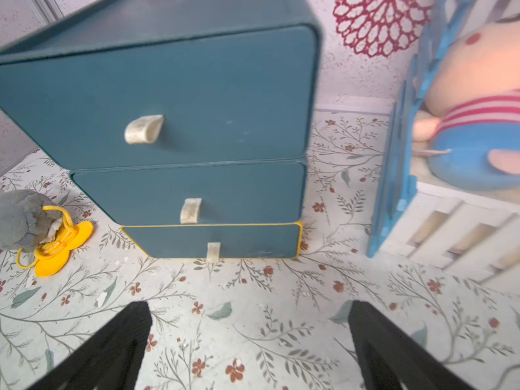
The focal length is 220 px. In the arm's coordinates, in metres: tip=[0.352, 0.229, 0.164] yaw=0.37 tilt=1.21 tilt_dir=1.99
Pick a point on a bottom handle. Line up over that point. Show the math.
Bottom handle: at (213, 251)
Going straight down, the gripper lands at: (270, 364)
Offset right in the image: about -0.053 m
Offset up in the image: about 0.087 m
Image right, in the arm's axes = (cos(yaw), sin(yaw)) = (cos(0.37), sin(0.37)) = (0.932, 0.362)
Image up, in the arm's axes = (-sin(yaw), cos(yaw)) = (-0.362, 0.932)
Move = offset right * image right + offset up * image up = -0.053 * (0.932, 0.362) + 0.087 * (-0.362, 0.932) = (-0.081, 0.062) m
Target = tip + move = (0.352, 0.229) + (-0.081, 0.062) = (0.271, 0.291) m
Distance to move = sqrt((-0.081)^2 + 0.062^2) = 0.102 m
Lined up to begin with (within 0.02 m)? 0.102 >= 0.02, so no
